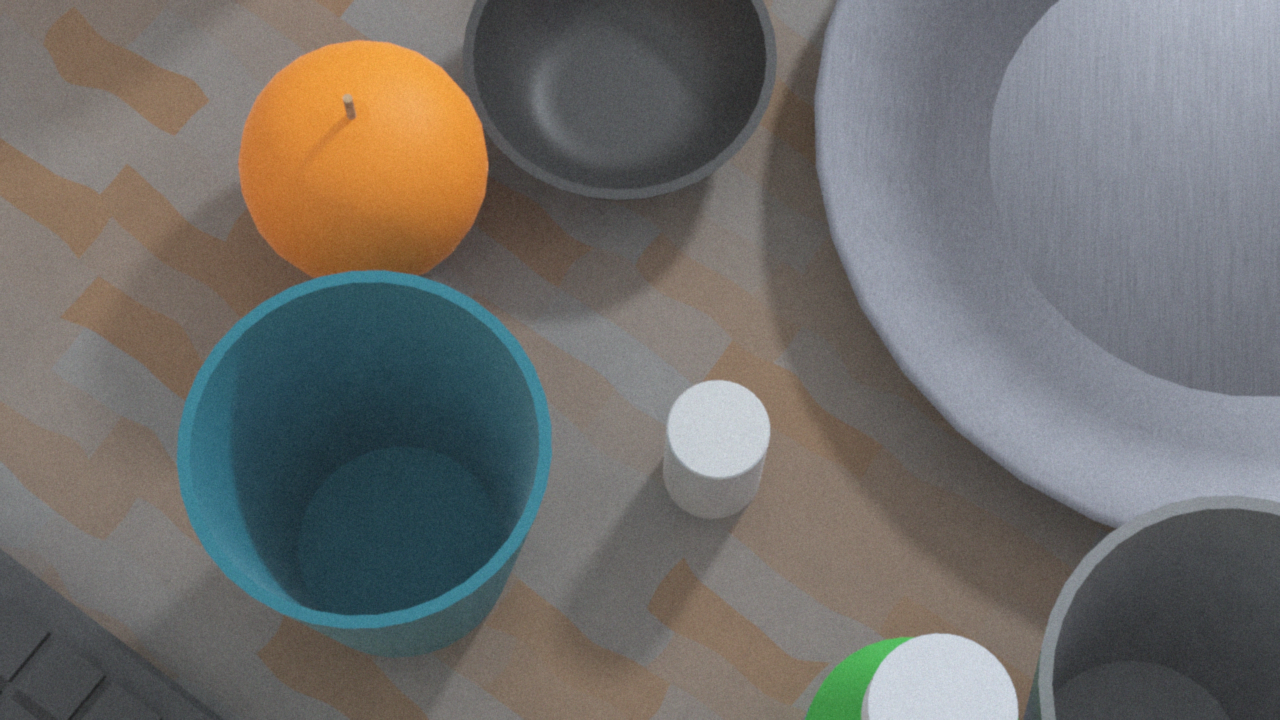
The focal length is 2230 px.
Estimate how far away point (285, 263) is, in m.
0.63
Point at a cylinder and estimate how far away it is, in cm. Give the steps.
Location: (715, 448)
Edges: (665, 442), (765, 456)
Size in pixels = √((765 − 665)² + (456 − 442)²) = 101 px
Actual size ≈ 2.6 cm
Depth = focal length × actual size ÷ size in pixels = 2230 × 2.6 ÷ 101 = 57.4 cm
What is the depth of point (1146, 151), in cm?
64.4
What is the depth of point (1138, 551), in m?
0.51
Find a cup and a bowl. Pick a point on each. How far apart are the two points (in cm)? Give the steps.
Cup: at (367, 458), depth ≈ 61.0 cm
Bowl: at (619, 88), depth ≈ 64.8 cm
Gap in the image plane ≈ 12.6 cm
Depth gap = 64.8 − 61.0 = 3.8 cm
Straight-line distance = √(gap in the image plane² + depth gap²) = √(12.6² + 3.8²) = 13.2 cm
